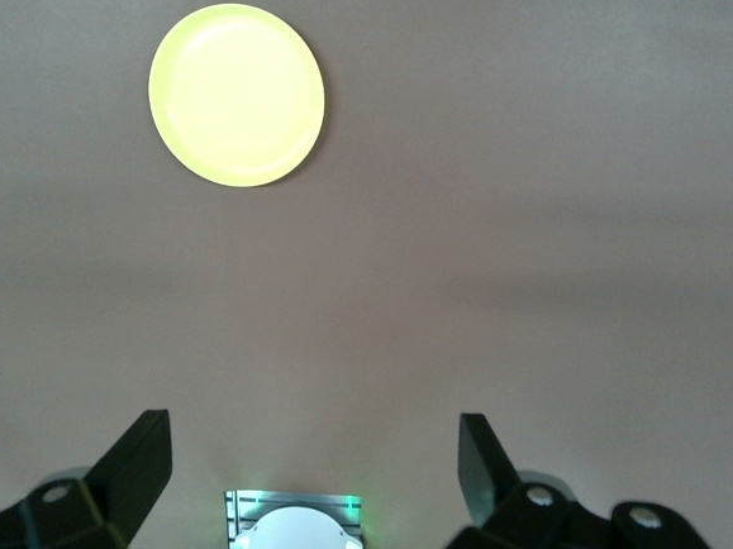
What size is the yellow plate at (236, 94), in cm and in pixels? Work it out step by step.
Actual size ≈ 18.6 cm
Edge pixels: (236, 4), (236, 186)
Size in pixels = 186 − 4 = 182 px
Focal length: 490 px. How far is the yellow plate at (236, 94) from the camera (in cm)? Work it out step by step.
Depth = focal length × actual size / size in pixels = 490 × 18.6 / 182 = 50.1 cm
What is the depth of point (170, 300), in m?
0.608
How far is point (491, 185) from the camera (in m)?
0.552
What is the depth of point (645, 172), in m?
0.544
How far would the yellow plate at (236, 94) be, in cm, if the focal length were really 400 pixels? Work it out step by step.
Depth = focal length × actual size / size in pixels = 400 × 18.6 / 182 = 40.9 cm
